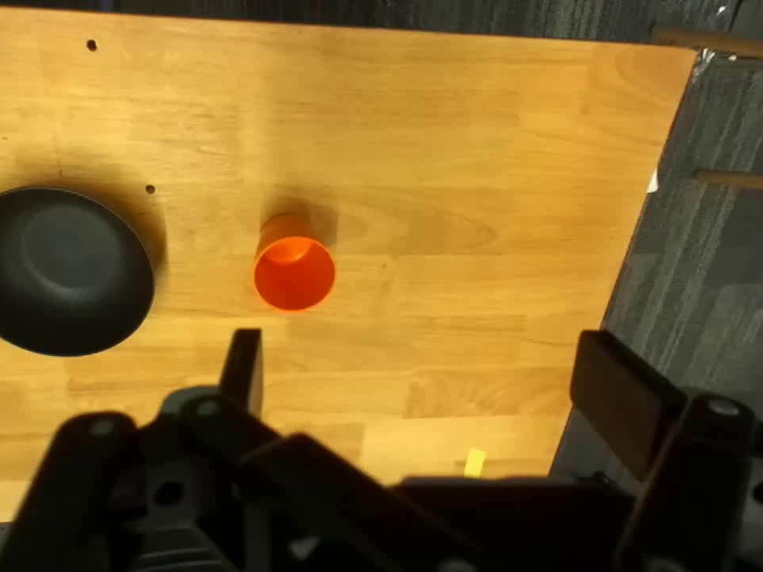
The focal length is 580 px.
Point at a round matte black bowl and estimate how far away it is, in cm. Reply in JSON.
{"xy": [52, 272], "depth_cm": 58.5}
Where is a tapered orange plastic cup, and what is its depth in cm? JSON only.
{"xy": [295, 269], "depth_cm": 59.7}
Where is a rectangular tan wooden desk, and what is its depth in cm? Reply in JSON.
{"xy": [478, 159], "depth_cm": 58.7}
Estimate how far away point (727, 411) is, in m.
0.113
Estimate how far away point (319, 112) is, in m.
0.545
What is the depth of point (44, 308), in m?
0.585
